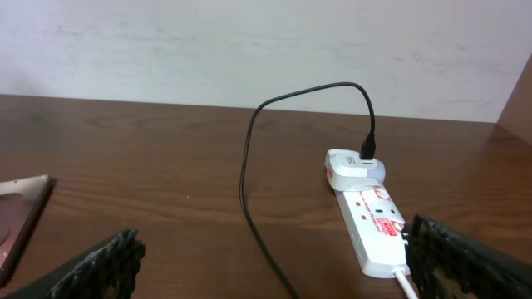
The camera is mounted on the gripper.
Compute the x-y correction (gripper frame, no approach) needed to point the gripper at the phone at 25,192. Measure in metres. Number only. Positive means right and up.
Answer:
[-0.295, -0.115]
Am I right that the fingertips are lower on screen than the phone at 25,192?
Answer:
yes
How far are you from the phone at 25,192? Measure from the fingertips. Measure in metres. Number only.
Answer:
0.376
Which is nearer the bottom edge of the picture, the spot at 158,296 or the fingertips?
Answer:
the spot at 158,296
